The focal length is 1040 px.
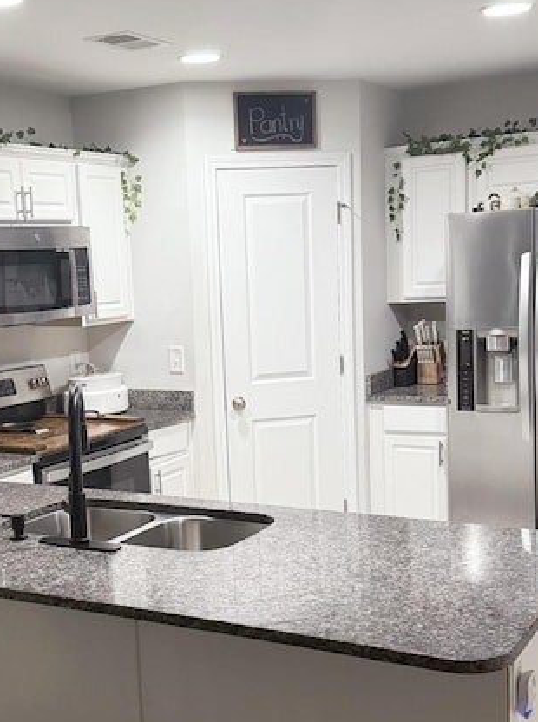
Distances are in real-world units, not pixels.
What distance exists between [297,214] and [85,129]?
1.13m

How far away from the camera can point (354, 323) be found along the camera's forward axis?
5165mm

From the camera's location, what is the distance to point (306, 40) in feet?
13.5

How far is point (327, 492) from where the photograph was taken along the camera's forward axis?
5.21 meters

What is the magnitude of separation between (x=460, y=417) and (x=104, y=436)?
1615 millimetres

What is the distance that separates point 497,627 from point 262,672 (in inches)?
21.4

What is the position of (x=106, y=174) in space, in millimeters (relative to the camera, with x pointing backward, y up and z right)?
(-4818, 861, -753)

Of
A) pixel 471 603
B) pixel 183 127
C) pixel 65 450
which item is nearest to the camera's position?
pixel 471 603

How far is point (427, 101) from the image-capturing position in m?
5.57

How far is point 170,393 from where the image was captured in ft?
16.5

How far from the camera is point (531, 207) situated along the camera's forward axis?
478cm

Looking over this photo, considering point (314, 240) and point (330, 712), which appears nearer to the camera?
point (330, 712)

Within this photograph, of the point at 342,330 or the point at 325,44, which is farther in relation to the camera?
the point at 342,330

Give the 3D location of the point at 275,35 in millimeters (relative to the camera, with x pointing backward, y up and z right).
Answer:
(-3962, 1216, 19)

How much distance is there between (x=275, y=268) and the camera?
508 cm

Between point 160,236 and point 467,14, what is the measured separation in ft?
6.03

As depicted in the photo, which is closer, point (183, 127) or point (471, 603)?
point (471, 603)

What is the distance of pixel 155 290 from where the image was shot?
5.05 metres

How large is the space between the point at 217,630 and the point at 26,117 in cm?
338

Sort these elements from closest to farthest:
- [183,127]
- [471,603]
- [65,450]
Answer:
1. [471,603]
2. [65,450]
3. [183,127]

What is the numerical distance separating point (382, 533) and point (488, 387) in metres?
2.10

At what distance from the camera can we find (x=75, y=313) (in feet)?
14.7

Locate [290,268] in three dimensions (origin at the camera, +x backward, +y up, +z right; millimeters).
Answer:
(-5100, 449, 101)
